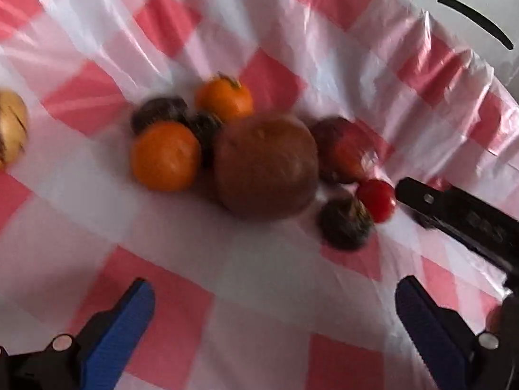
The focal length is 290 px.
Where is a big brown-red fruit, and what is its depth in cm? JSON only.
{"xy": [266, 166], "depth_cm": 14.6}
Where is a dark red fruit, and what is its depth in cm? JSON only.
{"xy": [344, 154], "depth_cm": 22.5}
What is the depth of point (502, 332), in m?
0.113
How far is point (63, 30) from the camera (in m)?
0.137
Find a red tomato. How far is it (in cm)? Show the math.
Position in the image: (376, 199)
Edges: (365, 179), (392, 215)
Apparent size = √((392 - 365)² + (215 - 179)²) = 45 px
Actual size ≈ 3.7 cm
Distance = focal length · actual size / apparent size = 290 · 3.7 / 45 = 23.8 cm
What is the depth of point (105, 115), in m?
0.179
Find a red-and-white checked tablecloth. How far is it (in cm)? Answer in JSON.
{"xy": [230, 361], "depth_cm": 11.8}
